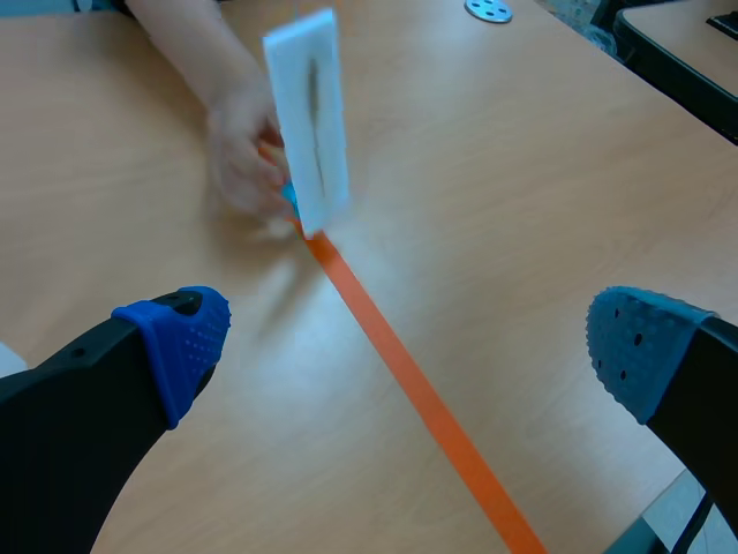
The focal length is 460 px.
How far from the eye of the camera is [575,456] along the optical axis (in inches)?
12.06

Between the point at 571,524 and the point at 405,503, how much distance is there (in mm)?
107

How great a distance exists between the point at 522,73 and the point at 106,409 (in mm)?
619

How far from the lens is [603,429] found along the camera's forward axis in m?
0.32

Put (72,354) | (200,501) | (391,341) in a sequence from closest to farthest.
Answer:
(72,354)
(200,501)
(391,341)

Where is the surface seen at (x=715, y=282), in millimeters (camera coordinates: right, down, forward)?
(323, -4, 423)

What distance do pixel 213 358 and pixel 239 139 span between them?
254mm

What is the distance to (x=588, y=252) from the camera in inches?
16.37

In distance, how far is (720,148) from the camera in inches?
21.91

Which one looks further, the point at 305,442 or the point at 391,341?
the point at 391,341

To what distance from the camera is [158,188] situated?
0.37m

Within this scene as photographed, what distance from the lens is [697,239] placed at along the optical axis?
45.2 cm

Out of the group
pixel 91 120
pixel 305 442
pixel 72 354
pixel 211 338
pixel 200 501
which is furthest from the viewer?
pixel 91 120

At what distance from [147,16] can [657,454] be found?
526 millimetres

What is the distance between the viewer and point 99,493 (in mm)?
75

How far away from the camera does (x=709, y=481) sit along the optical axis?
0.08 m

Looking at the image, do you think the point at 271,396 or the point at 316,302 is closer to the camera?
the point at 271,396

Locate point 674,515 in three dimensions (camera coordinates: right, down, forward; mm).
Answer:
(197, 150, 293)

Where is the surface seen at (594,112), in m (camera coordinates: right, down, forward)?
(0.271, -0.212, 0.550)

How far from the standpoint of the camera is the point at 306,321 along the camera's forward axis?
327 millimetres

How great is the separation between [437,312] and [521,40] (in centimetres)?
47.0

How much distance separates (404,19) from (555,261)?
400 millimetres

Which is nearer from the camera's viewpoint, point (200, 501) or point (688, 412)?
point (688, 412)
